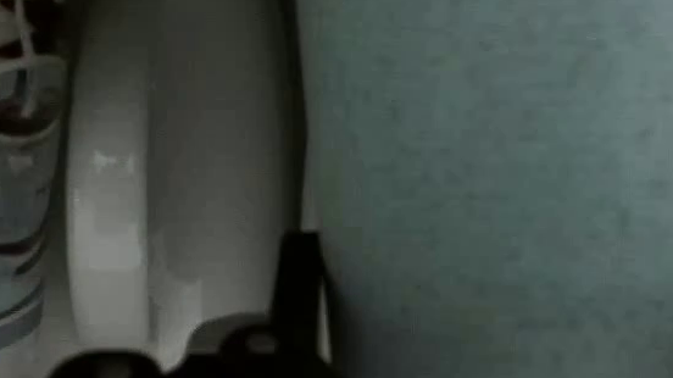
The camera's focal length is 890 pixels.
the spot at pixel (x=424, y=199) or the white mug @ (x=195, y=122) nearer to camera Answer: The spot at pixel (x=424, y=199)
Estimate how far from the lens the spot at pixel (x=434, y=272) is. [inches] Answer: 5.0 inches
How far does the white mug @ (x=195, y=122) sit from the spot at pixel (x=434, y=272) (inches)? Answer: 4.7 inches
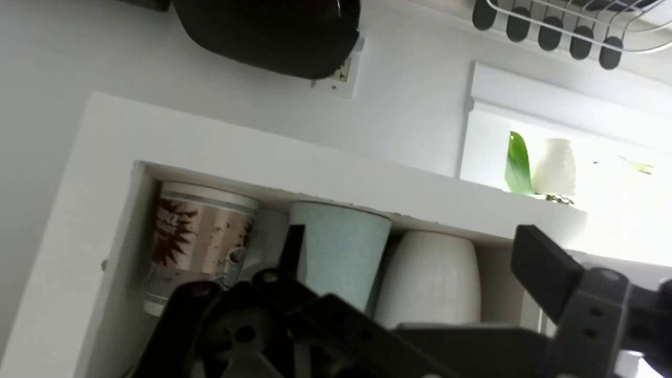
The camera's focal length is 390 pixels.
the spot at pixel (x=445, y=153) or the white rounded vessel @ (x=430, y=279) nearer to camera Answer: The white rounded vessel @ (x=430, y=279)
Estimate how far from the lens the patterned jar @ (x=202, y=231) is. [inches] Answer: 12.7 inches
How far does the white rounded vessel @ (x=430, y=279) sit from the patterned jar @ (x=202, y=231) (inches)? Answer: 7.8 inches
